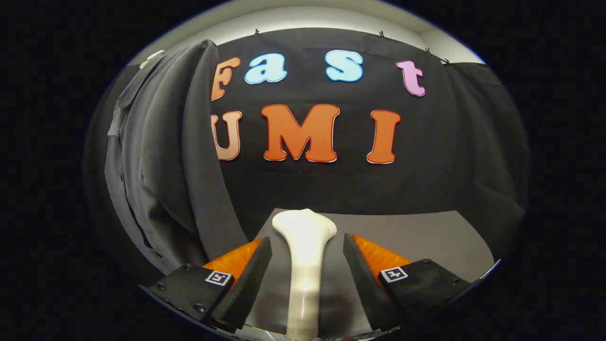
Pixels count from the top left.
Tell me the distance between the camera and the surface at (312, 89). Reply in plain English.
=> About 652 mm from the camera.
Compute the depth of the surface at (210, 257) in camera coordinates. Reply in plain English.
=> It's about 180 mm away.
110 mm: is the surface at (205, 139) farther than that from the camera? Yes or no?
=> Yes.
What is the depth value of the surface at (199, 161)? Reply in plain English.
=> Looks like 155 mm.
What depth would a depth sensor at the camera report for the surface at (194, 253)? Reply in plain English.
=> The camera is 154 mm from the surface at (194, 253).
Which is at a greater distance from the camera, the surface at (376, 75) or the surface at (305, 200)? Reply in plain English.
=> The more distant is the surface at (305, 200).
